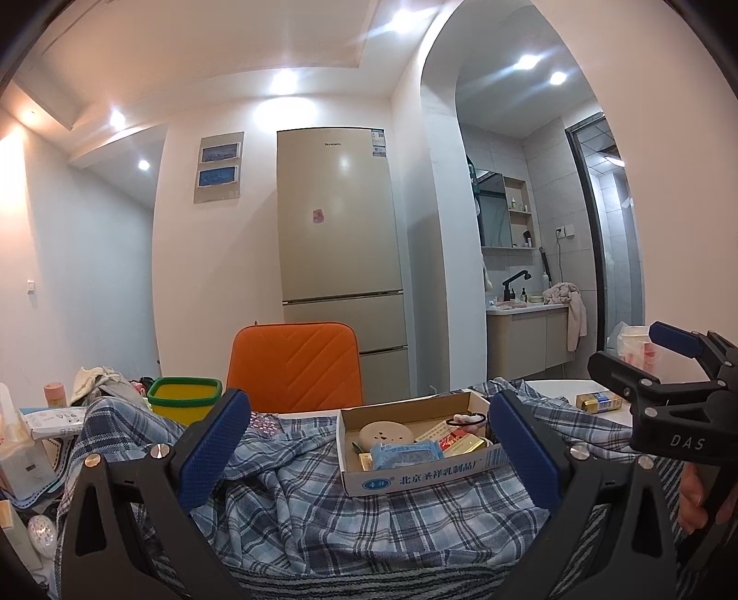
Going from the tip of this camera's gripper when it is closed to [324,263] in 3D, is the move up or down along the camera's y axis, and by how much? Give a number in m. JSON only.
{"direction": "up", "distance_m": 0.220}

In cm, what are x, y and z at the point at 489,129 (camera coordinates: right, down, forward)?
(104.5, -153.5, 191.7)

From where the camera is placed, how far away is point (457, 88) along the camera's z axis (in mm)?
1467

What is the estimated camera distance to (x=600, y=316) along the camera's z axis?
1519 millimetres

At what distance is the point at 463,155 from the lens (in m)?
1.38

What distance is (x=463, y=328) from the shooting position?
4.559 ft

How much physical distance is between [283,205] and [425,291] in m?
0.91

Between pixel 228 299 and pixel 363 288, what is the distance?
0.88m

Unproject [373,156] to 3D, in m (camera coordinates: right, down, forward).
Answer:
(0.030, -0.711, 1.201)

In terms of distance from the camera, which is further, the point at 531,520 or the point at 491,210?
the point at 491,210

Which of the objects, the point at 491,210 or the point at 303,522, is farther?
the point at 491,210

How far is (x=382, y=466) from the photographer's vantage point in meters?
0.28

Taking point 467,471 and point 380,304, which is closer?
point 467,471

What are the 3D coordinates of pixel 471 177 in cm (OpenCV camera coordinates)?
(61.7, -77.2, 147.4)

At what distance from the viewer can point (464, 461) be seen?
0.932 ft

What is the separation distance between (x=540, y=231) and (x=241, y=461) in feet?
8.17

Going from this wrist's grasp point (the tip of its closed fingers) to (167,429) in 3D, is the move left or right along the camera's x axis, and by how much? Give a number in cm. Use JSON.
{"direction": "left", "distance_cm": 19.4}

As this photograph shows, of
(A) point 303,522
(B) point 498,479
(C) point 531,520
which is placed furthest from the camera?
(B) point 498,479

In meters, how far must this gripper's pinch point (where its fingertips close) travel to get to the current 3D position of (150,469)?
0.10

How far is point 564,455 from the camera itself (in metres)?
0.06

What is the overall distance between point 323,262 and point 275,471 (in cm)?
94.2

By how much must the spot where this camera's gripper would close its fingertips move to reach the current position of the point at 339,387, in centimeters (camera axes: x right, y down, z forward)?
(-6.2, 14.0, 47.8)

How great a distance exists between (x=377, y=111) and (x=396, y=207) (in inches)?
30.72

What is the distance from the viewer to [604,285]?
149.3 cm

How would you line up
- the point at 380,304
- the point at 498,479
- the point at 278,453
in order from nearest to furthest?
1. the point at 498,479
2. the point at 278,453
3. the point at 380,304

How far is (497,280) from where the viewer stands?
1.91m

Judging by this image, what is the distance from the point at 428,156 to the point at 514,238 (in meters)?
1.03
